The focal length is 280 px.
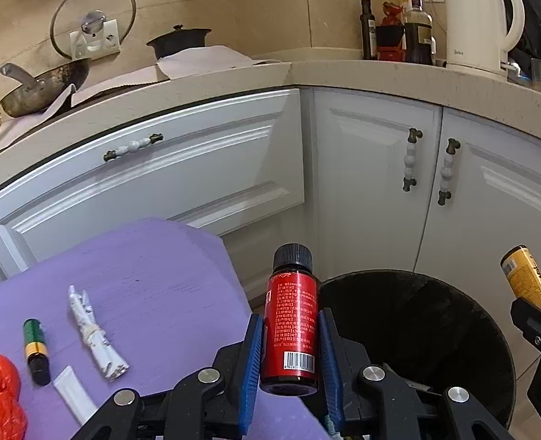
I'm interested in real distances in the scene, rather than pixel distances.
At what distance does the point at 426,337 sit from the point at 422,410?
326 millimetres

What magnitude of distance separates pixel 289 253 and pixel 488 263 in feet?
1.436

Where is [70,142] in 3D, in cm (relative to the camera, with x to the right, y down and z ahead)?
(-39.3, -16.3, 43.6)

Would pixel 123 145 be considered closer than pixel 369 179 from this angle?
Yes

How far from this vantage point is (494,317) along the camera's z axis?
37.5 cm

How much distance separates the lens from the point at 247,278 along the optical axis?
86.2 centimetres

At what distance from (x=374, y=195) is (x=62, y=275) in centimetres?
58.2

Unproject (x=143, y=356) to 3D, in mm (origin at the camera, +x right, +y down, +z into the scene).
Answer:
(-96, 97, 174)

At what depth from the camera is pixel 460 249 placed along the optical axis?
42.4cm

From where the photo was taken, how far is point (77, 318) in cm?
19.5

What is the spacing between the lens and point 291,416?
5.11 inches

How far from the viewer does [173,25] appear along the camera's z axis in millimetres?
875

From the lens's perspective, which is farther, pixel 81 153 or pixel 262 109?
pixel 262 109

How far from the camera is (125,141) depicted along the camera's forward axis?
0.471 meters

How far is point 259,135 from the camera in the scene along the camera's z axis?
2.040ft

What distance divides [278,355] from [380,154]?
0.516m

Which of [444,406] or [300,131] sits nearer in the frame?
[444,406]

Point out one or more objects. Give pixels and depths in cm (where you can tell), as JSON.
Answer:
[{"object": "small green bottle", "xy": [35, 350]}, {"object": "white tube", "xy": [73, 393], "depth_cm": 13.8}, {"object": "counter", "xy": [378, 77], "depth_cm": 42.7}, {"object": "black trash bin", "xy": [460, 311], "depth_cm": 27.2}, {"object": "small red bottle", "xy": [292, 325], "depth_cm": 10.4}, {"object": "white kettle", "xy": [481, 17]}]
